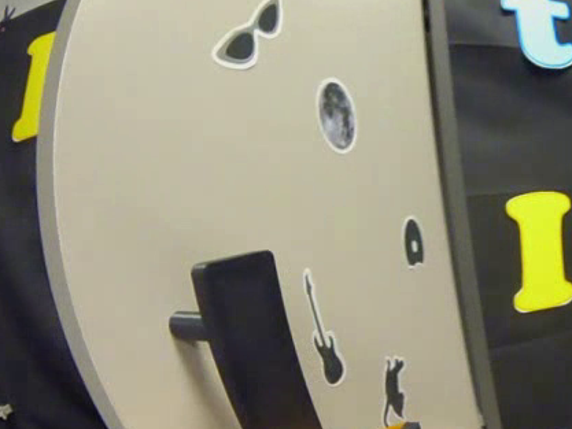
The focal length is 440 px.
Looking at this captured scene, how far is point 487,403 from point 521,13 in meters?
0.967

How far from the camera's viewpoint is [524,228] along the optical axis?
34.98 inches

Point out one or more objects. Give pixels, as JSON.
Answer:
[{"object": "cabinet door", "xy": [236, 178]}]

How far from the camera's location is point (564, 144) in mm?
846

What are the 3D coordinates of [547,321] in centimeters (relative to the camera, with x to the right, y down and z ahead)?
(60.3, 30.3, 88.7)

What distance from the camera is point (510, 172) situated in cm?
88.6

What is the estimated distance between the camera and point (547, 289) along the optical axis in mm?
884

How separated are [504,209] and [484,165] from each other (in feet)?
0.406

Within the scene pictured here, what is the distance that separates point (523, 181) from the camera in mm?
880

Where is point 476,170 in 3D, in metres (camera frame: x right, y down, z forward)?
(0.418, -0.114, 0.908)

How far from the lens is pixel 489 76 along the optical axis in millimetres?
882

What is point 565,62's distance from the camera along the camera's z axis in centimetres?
82.1

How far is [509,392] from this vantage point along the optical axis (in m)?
0.925
